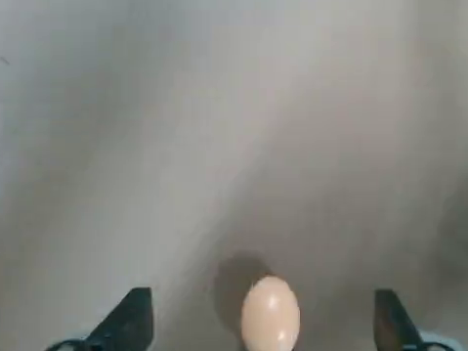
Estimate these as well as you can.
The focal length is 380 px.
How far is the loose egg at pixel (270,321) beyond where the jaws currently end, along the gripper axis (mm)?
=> It's 86 mm.
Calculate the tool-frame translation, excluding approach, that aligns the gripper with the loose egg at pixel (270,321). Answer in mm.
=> The gripper should go 4 mm to the left and 59 mm down.
